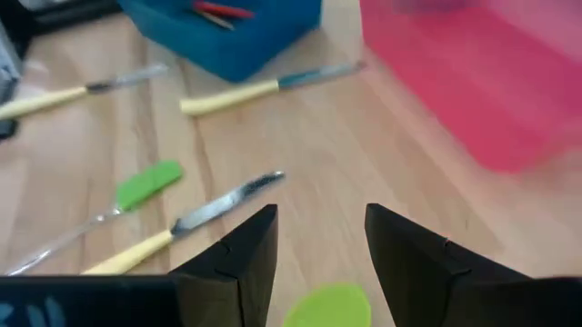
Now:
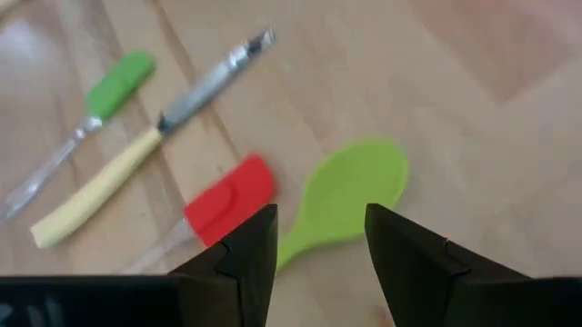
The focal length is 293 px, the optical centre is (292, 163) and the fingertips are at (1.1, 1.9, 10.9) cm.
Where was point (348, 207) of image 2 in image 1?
out of view
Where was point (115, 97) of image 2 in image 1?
[142, 195]
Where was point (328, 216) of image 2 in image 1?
out of view
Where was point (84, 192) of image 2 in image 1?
[90, 272]
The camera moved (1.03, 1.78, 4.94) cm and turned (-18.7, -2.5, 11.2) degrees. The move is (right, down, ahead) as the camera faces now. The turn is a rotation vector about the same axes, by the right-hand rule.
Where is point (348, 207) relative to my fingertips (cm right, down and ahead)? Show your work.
Same point in image 1: out of view, so can't triangulate
Depth ≈ 14.8 cm
Right of the camera = (x - centre x) · depth / focal length = (348 - 292) · 14.8 / 293 = 2.8 cm
Down from the camera = (y - centre y) · depth / focal length = (207 - 163) · 14.8 / 293 = 2.2 cm
Offset = (right, down, depth) - fingertips = (2.8, 2.2, 14.8) - (1.1, 1.9, 10.9) = (1.7, 0.3, 3.9) cm
Is that point where the fingertips would close? no
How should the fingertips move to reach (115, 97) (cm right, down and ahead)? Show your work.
Same point in image 1: (142, 195)
Lens distortion: small
Corrected for the turn = (142, 195) rotated by (18.7, 2.5, -11.2) degrees = (157, 126)
Disparity in x = 157 - 115 = 42 px
Pixels from centre = 157 - 292 = -135 px
Depth = (focal length · move right - pixels from centre · move ahead) / disparity = (293 · 1.03 - (-135) · 4.94) / 42 = (301.79 - (-666.9)) / 42 = 968.69 / 42 = 23.1 cm
Right of the camera = (x - centre x) · depth / focal length = (115 - 292) · 23.1 / 293 = -14.0 cm
Down from the camera = (y - centre y) · depth / focal length = (97 - 163) · 23.1 / 293 = -5.2 cm
Offset = (right, down, depth) - fingertips = (-14.0, -5.2, 23.1) - (1.1, 1.9, 10.9) = (-15.1, -7.1, 12.2) cm
Is that point where the fingertips would close? no
